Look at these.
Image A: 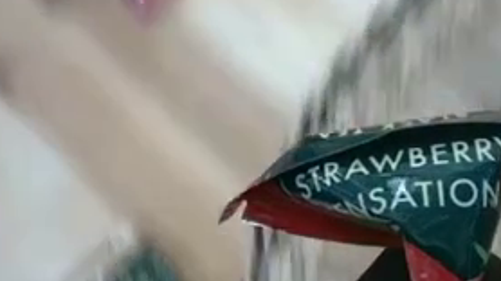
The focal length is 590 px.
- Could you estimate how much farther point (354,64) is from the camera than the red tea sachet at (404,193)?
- 0.165 m.
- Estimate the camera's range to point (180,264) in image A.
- 0.254 m.
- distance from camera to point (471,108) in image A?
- 0.224 m.
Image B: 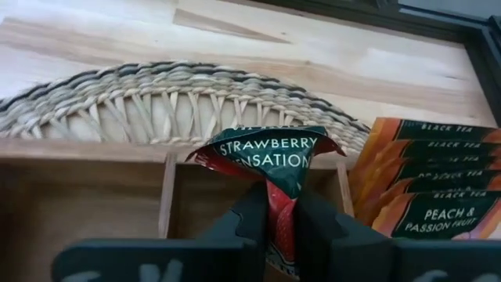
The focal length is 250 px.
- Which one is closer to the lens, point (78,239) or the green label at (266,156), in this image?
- The green label at (266,156).
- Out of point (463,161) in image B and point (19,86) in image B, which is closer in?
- Point (463,161) in image B.
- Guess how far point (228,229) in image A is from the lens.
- 0.251 m.
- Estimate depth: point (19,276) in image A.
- 0.275 m.
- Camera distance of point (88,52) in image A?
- 0.288 m.
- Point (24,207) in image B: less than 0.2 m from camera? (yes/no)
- Yes.
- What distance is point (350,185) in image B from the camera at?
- 0.120 m.
